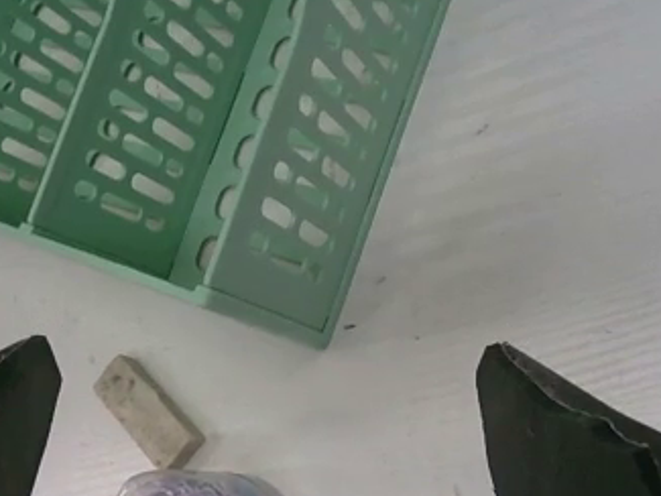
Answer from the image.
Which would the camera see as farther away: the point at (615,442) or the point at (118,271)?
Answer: The point at (118,271) is the farther one.
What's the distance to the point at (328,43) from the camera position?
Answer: Approximately 261 mm.
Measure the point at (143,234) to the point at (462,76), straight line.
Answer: Best guess: 144 mm.
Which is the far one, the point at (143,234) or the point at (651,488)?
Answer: The point at (143,234) is further.
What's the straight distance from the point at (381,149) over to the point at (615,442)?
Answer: About 225 mm, straight-line.
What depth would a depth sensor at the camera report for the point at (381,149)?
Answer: That's 313 mm.
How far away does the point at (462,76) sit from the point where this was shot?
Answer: Looks like 320 mm.
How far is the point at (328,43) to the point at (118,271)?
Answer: It's about 100 mm.
